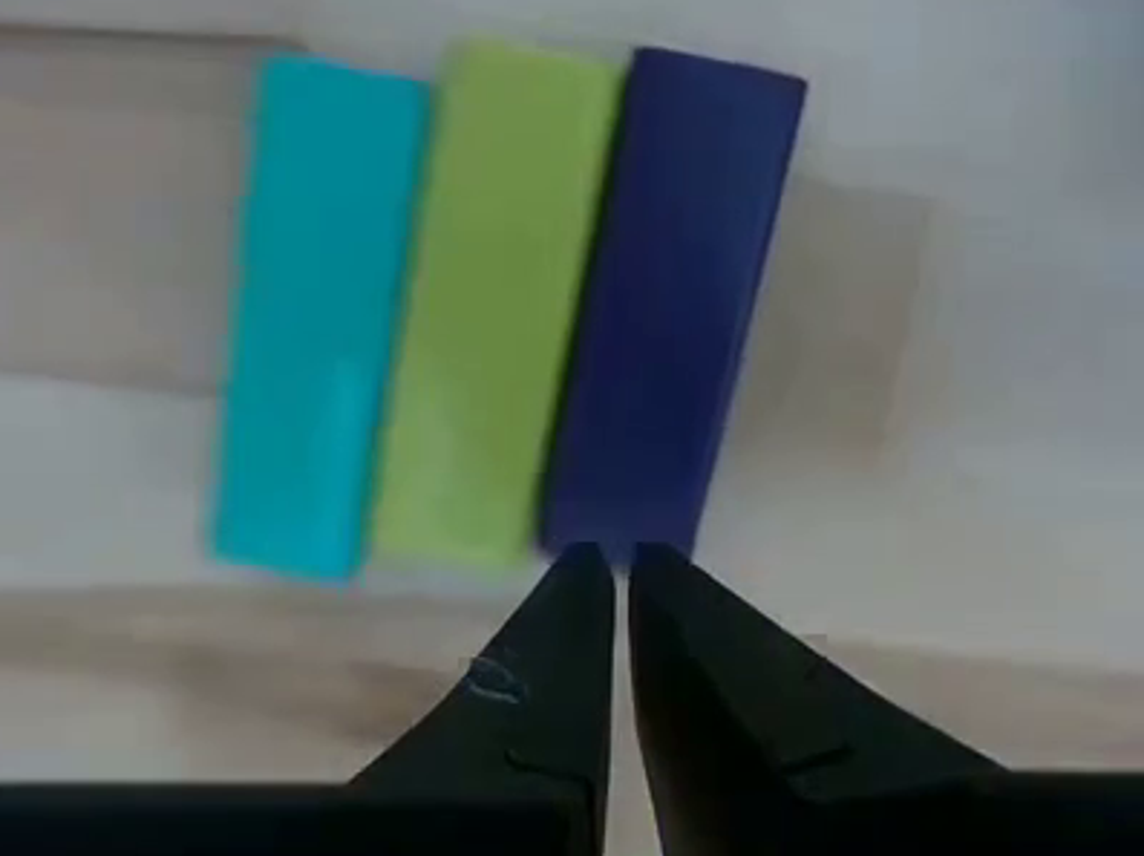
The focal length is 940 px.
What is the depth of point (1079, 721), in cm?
16.4
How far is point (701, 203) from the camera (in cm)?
13.1
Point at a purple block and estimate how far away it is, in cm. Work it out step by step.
Location: (672, 295)
Edges: (586, 296), (747, 330)
Apparent size = sqrt((747 - 586)^2 + (330 - 296)^2) = 165 px
True size ≈ 2.4 cm
Depth = focal length * true size / apparent size = 940 * 2.4 / 165 = 13.7 cm
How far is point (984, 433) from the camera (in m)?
0.15
